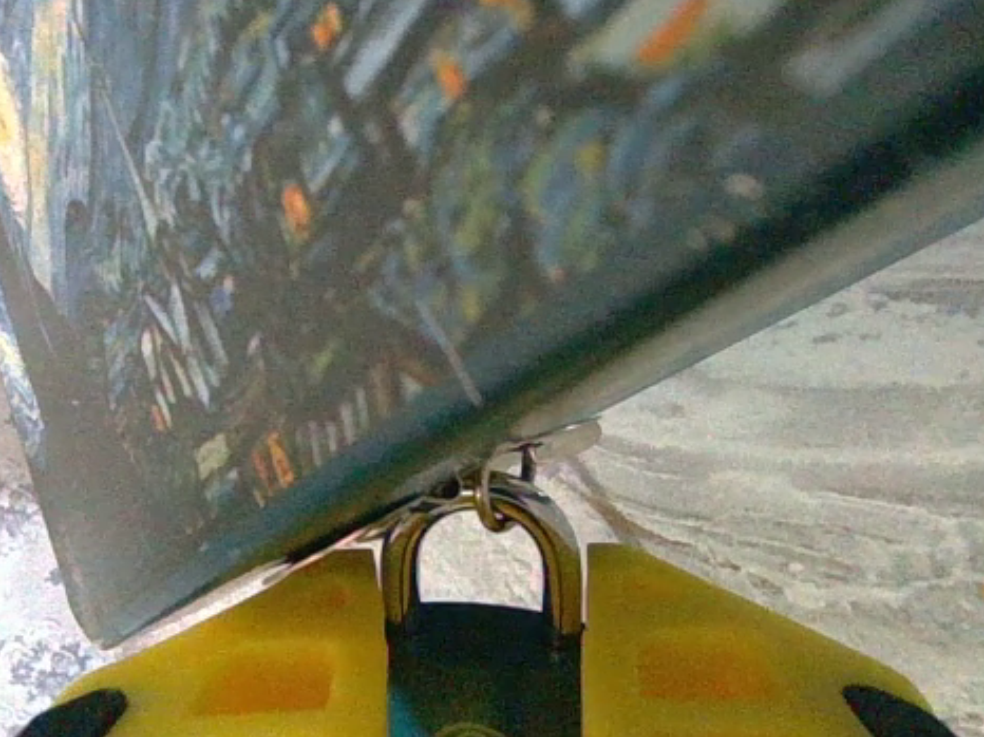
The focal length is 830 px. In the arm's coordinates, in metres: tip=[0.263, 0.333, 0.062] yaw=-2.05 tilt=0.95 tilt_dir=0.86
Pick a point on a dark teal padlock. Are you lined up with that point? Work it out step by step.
Dark teal padlock: at (482, 708)
Going straight down, the gripper lands at: (483, 597)
Gap right in the picture ≈ 0.009 m
Gap up in the picture ≈ -0.005 m
Picture right, in the arm's axes = (cos(yaw), sin(yaw)) = (cos(-2.05), sin(-2.05)) = (-0.461, -0.887)
Picture up, in the arm's axes = (-sin(yaw), cos(yaw)) = (0.887, -0.461)
Move = gap right × picture right + gap up × picture up = 0.009 × (-0.461, -0.887) + (-0.005) × (0.887, -0.461) = (-0.009, -0.006) m
Goal = tip + move = (0.263, 0.333) + (-0.009, -0.006) = (0.254, 0.327) m
Distance to move = √((-0.009)² + (-0.006)²) = 0.011 m
Lined up (within 0.02 m)? 0.011 < 0.02, so yes
